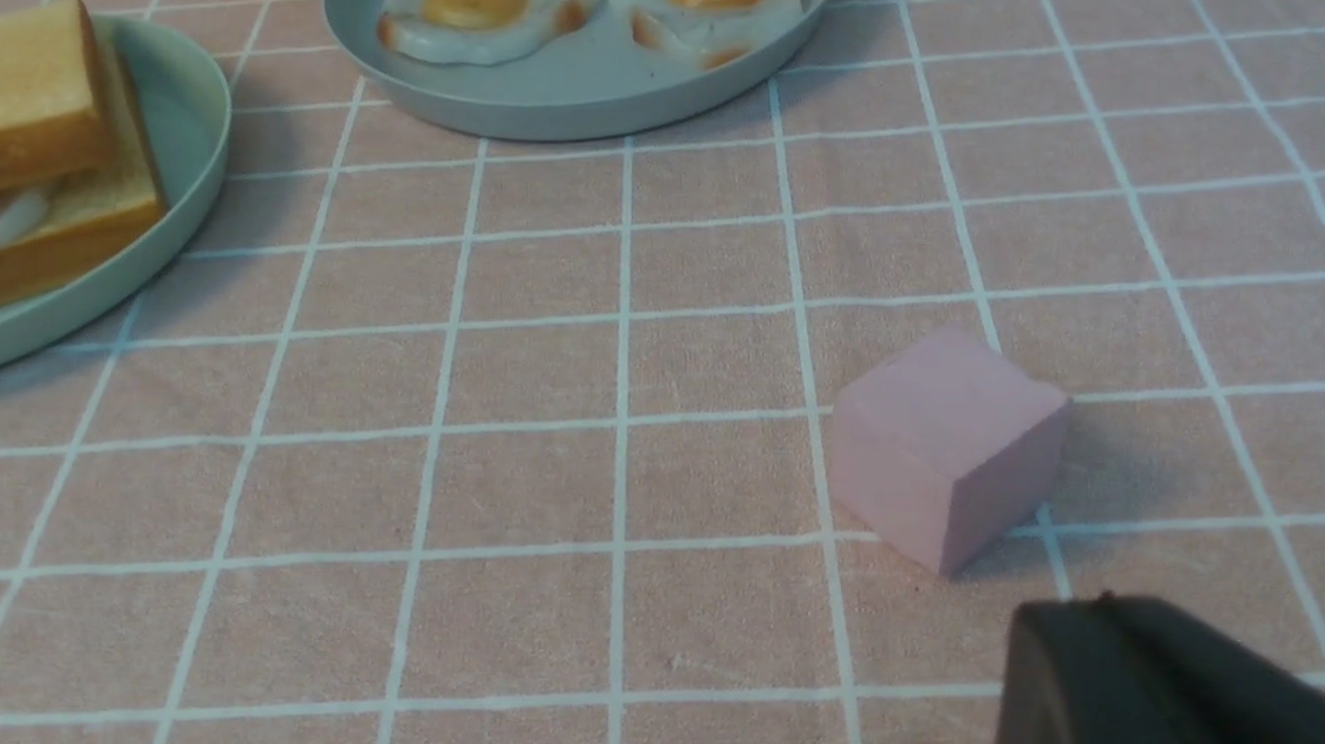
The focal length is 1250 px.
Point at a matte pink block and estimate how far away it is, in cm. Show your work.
Position in the image: (950, 426)
Edge pixels: (884, 538), (999, 355)
Apparent size = √((999 - 884)² + (538 - 355)²) = 216 px
True size ≈ 4.7 cm
Depth = focal length × true size / apparent size = 1250 × 4.7 / 216 = 27.2 cm
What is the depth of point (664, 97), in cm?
40.0
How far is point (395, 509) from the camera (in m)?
0.309
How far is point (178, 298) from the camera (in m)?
0.377
